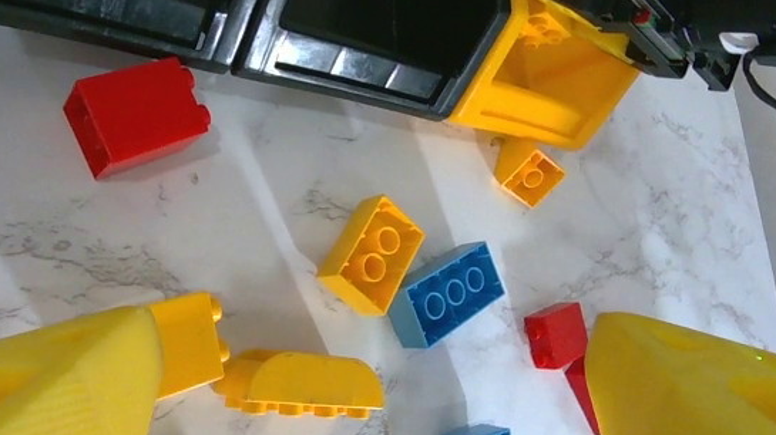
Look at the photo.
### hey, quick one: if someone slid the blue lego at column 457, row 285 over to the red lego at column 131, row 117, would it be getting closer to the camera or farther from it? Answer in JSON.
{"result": "closer"}

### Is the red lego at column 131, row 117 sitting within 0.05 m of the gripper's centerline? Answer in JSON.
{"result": false}

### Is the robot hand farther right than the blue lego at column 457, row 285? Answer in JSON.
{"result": false}

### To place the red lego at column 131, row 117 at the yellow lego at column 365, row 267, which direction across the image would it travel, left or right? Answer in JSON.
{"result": "right"}

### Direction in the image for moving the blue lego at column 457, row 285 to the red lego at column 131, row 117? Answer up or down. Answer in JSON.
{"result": "up"}

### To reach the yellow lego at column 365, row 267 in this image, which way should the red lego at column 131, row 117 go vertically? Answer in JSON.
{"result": "down"}

